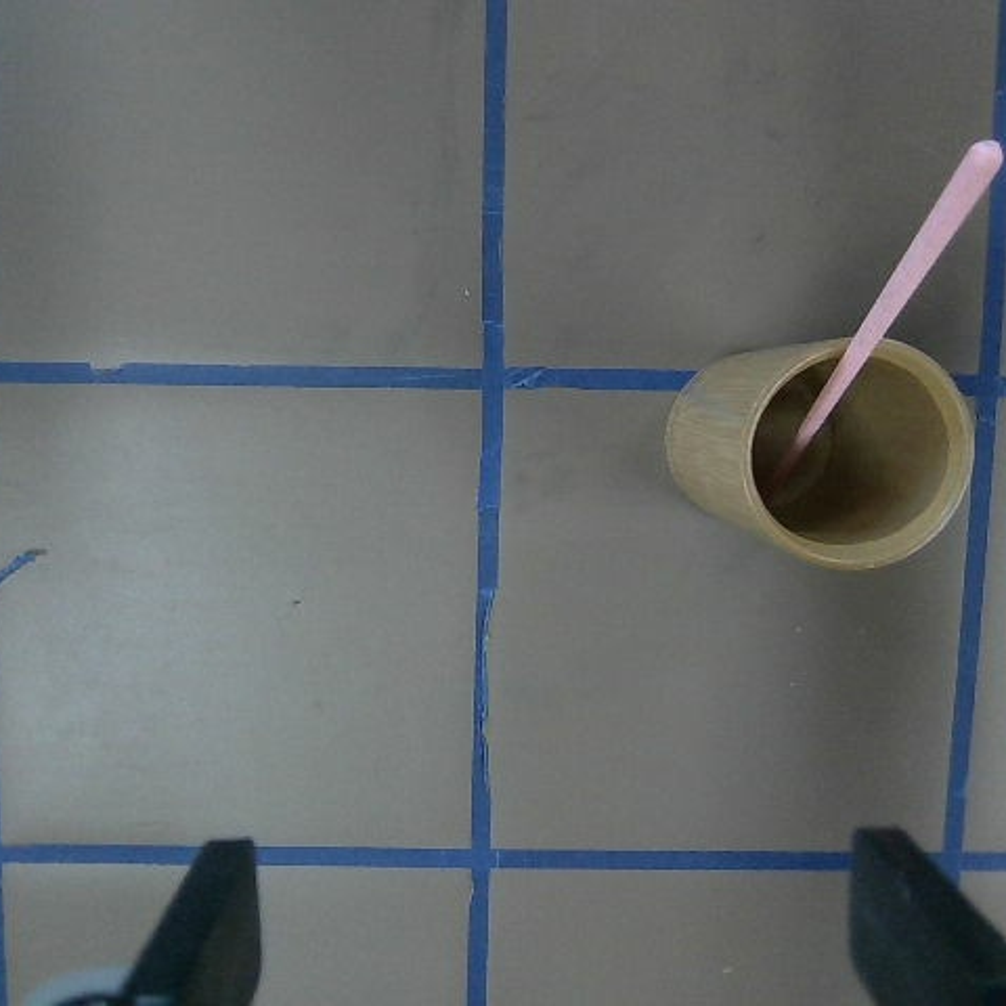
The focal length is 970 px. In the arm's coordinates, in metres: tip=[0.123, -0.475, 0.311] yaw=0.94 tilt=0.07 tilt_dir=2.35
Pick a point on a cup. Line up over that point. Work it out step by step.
Cup: at (879, 483)
Spot straight below the gripper: (496, 594)
Gap right in the image ≈ 0.157 m
Gap up in the image ≈ 0.053 m
Image right, in the arm's axes = (cos(yaw), sin(yaw)) = (cos(0.94), sin(0.94)) = (0.590, 0.808)
Image up, in the arm's axes = (-sin(yaw), cos(yaw)) = (-0.808, 0.590)
Move = gap right × image right + gap up × image up = 0.157 × (0.590, 0.808) + 0.053 × (-0.808, 0.590) = (0.050, 0.158) m
Goal = tip + move = (0.123, -0.475) + (0.050, 0.158) = (0.173, -0.317) m
Length of the move = √(0.050² + 0.158²) = 0.166 m
Lined up before moving (within 0.02 m)? 0.166 ≥ 0.02, so no
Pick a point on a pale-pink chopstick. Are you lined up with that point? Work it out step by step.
Pale-pink chopstick: at (981, 162)
Spot straight below the gripper: (496, 594)
Gap right in the image ≈ 0.122 m
Gap up in the image ≈ 0.138 m
Image right, in the arm's axes = (cos(yaw), sin(yaw)) = (cos(0.94), sin(0.94)) = (0.590, 0.808)
Image up, in the arm's axes = (-sin(yaw), cos(yaw)) = (-0.808, 0.590)
Move = gap right × image right + gap up × image up = 0.122 × (0.590, 0.808) + 0.138 × (-0.808, 0.590) = (-0.040, 0.180) m
Goal = tip + move = (0.123, -0.475) + (-0.040, 0.180) = (0.083, -0.295) m
Length of the move = √((-0.040)² + 0.180²) = 0.184 m
Lined up (within 0.02 m)? 0.184 ≥ 0.02, so no
